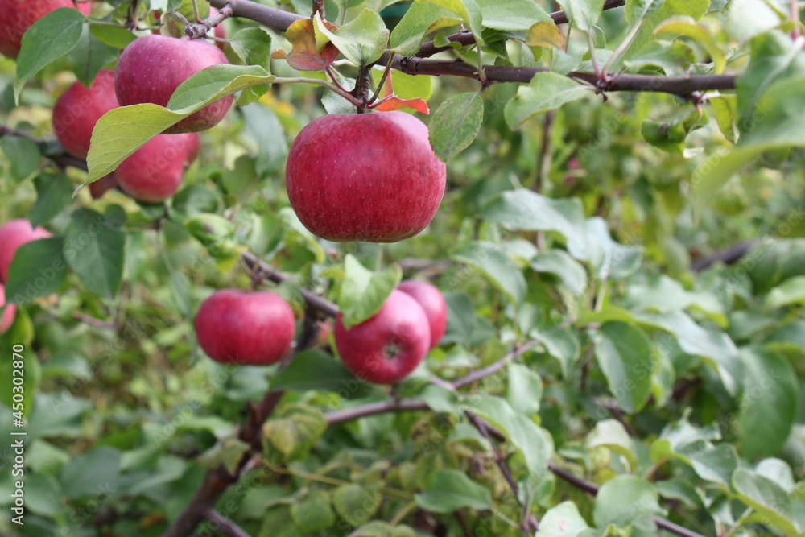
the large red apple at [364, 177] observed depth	43 cm.
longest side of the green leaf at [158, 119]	8 cm.
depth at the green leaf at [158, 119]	39 cm.
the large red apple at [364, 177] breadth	8 cm.
